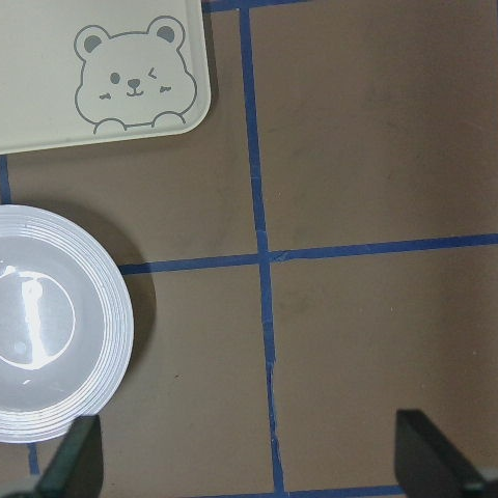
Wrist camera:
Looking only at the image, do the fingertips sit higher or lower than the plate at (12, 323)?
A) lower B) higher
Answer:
A
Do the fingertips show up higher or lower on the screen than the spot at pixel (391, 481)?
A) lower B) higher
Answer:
B
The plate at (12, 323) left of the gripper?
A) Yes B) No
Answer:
A
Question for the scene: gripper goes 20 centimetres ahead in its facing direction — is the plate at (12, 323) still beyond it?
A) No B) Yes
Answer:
B
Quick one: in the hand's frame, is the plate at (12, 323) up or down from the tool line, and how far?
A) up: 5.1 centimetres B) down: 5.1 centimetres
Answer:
B
